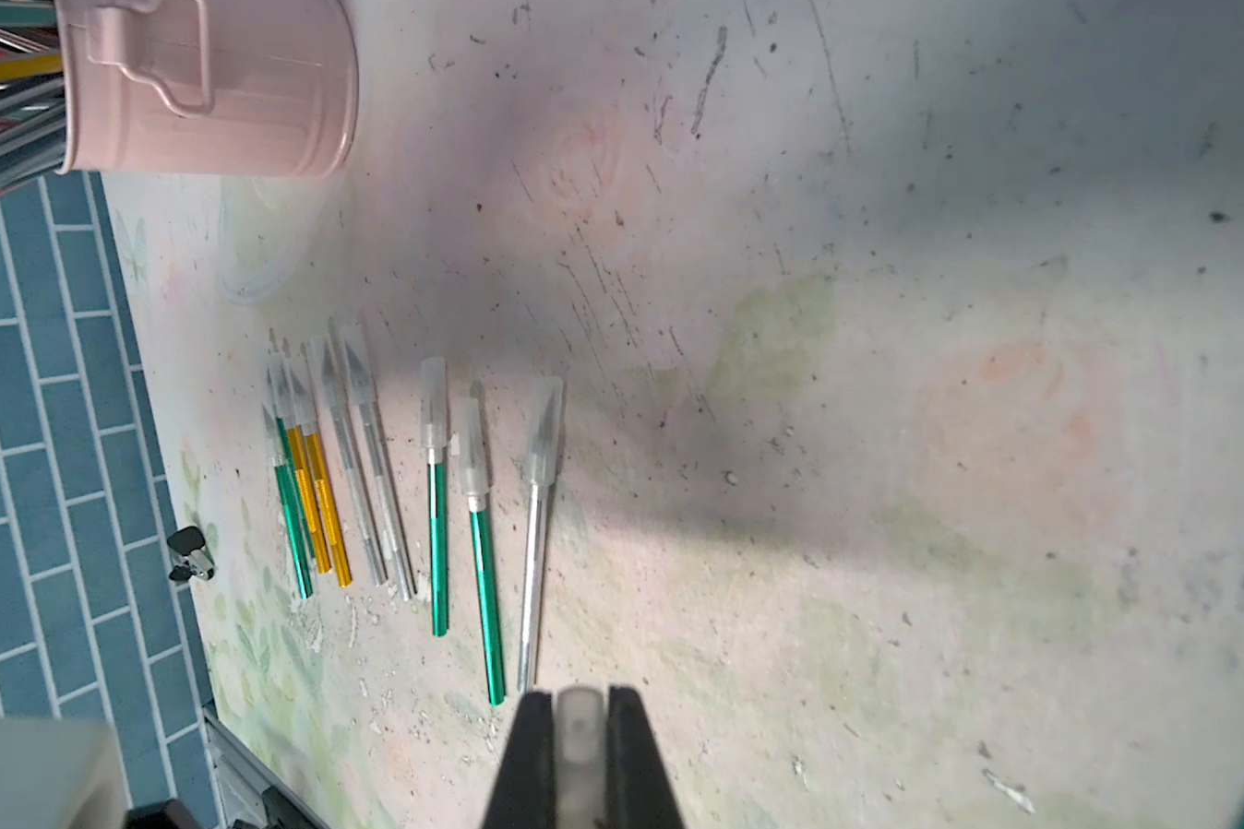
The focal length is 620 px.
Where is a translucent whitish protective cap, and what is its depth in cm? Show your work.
Pixel: (549, 393)
Edges: (539, 485), (550, 378)
Span in the image = sqrt((550 - 539)^2 + (485 - 378)^2) = 108 px
True span ≈ 4.1 cm
Distance from the camera = focal length * true span / span in the image = 620 * 4.1 / 108 = 23.5 cm
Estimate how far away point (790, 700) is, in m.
0.20
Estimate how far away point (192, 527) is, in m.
0.61
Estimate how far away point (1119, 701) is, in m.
0.14
